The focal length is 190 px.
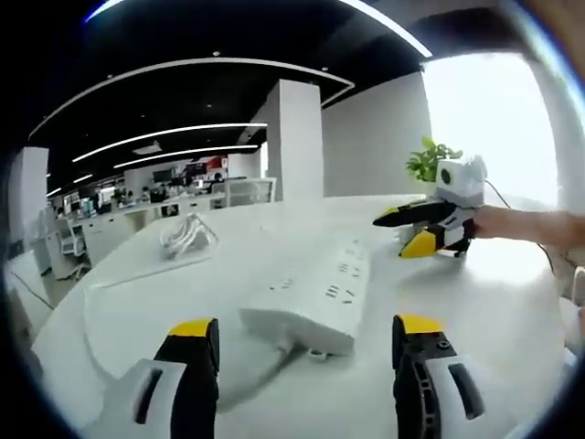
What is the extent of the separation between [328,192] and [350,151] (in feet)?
3.390

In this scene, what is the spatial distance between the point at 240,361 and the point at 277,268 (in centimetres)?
15.8

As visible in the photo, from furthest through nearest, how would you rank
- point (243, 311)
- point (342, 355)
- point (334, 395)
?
point (243, 311)
point (342, 355)
point (334, 395)

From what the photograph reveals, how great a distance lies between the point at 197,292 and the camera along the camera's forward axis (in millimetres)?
196

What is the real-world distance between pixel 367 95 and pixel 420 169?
2.507m

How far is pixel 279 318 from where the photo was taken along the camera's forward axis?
4.95 inches

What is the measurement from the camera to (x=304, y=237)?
0.396m

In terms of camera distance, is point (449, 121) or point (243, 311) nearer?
point (243, 311)

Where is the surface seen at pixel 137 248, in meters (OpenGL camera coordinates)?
(-0.397, -0.041, -0.342)

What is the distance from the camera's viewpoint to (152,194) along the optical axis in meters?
2.277

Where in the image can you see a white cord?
[126,282]

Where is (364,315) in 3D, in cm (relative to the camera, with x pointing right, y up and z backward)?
(5.6, -7.6, -15.8)

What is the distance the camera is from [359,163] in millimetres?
3021

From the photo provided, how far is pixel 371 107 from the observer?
2.491 metres

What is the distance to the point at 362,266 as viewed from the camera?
0.209 m

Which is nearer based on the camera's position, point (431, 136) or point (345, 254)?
point (345, 254)

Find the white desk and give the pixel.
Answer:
(494, 303)

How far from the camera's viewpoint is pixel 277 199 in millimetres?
2962

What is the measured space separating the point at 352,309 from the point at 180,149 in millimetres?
6306
